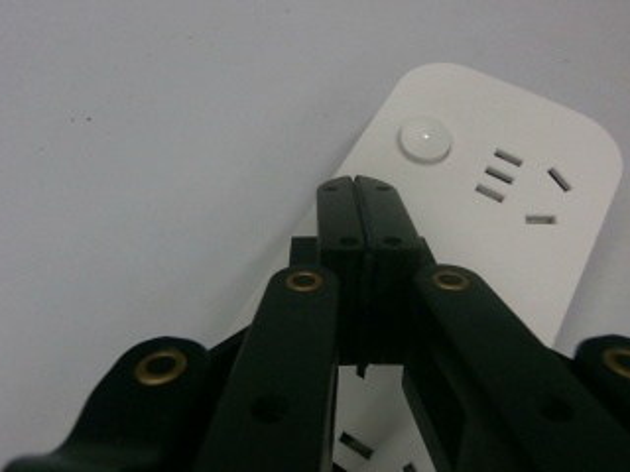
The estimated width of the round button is 1.5 centimetres.
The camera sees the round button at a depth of 12.3 centimetres.
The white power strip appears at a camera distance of 11.3 centimetres.
